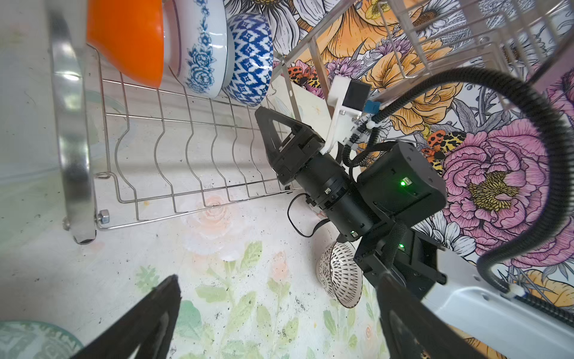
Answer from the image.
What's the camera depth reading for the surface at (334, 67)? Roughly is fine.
23 inches.
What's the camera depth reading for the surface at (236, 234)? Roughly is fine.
12 inches.
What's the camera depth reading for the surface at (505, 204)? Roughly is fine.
21 inches.
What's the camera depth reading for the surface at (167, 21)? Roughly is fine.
8 inches.
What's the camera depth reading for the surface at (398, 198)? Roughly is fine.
8 inches.
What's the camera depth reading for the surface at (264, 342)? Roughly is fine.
12 inches.
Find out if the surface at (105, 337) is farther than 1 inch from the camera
Yes.
